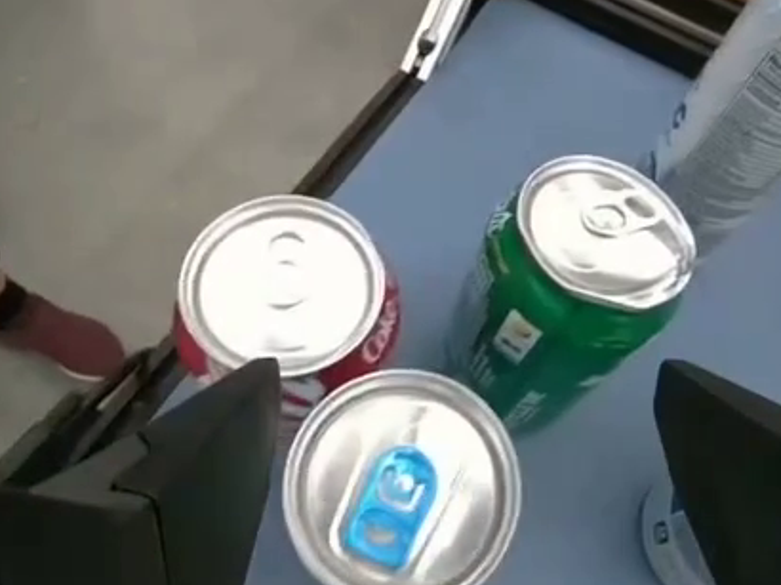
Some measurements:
Operator: I need to know whether the blue-tabbed can at (400,492) is less than 0.02 meters from the hand's fingertips.
Robot: No
Operator: How far in front of the end effector tip, along its axis, is the red can at (280,290)?
Robot: Approx. 0.052 meters
Operator: Could you work out how far sideways the hand must move to line up with the red can at (280,290)?
Robot: Left: 0.045 meters
Operator: Horizontally speaking, is the green can at (585,277) right of the tool tip?
Robot: Yes
Operator: Is the gripper going to be short of the green can at (585,277) even after moving 0.032 meters in the direction it points?
Robot: Yes
